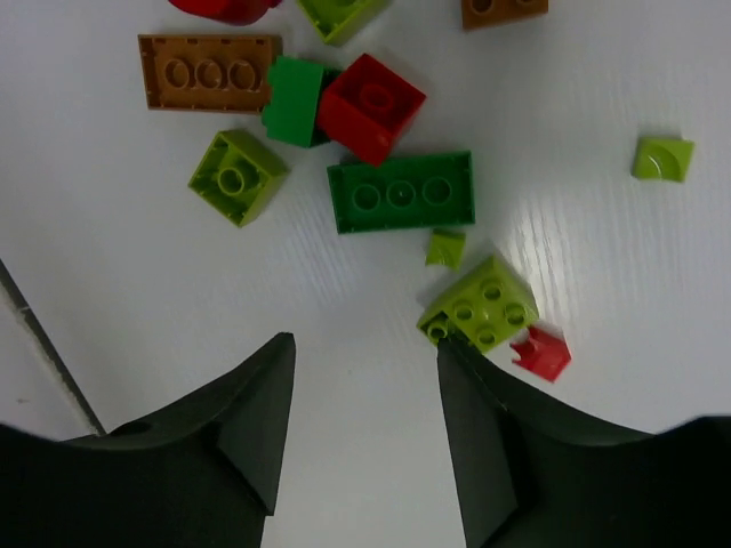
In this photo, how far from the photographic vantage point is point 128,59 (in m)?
0.21

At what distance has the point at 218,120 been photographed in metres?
0.22

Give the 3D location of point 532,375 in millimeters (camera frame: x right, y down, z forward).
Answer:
(82, 49, 231)

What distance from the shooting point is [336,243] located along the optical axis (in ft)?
0.74

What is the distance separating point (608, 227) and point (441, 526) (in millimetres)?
209

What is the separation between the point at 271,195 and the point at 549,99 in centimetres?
13.1

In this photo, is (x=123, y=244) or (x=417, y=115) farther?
(x=123, y=244)

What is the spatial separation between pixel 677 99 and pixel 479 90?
7.7cm

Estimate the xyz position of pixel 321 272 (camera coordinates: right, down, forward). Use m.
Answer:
(-0.027, -0.004, 0.235)

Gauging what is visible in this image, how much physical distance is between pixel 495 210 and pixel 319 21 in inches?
4.23

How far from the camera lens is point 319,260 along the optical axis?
0.763 feet

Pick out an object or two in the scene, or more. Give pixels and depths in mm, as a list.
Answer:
- yellow-green brick (480,303): 203 mm
- green plate (402,192): 202 mm
- red brick (371,106): 175 mm

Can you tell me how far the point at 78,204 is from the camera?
251 millimetres

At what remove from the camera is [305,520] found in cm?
30.8

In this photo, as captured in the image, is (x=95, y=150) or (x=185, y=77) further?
(x=95, y=150)

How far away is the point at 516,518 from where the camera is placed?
0.08 meters

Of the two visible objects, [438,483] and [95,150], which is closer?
[95,150]

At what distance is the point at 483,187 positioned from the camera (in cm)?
20.2
